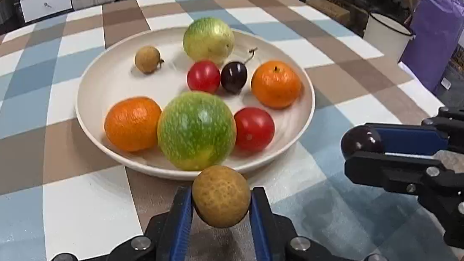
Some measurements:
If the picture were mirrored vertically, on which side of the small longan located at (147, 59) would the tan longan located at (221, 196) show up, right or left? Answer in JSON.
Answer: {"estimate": "right"}
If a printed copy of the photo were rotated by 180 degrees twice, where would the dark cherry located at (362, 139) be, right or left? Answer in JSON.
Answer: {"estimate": "right"}
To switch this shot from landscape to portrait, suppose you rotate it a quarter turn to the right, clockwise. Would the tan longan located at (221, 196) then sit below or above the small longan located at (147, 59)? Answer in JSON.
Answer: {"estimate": "below"}
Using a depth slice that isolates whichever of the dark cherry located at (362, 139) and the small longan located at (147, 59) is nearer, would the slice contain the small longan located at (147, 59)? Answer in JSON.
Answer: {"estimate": "no"}
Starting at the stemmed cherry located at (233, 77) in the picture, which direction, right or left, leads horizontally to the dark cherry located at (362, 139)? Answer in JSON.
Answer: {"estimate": "right"}
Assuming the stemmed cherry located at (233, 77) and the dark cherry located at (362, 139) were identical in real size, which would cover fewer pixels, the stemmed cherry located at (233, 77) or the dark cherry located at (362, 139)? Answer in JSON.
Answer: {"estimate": "the stemmed cherry"}
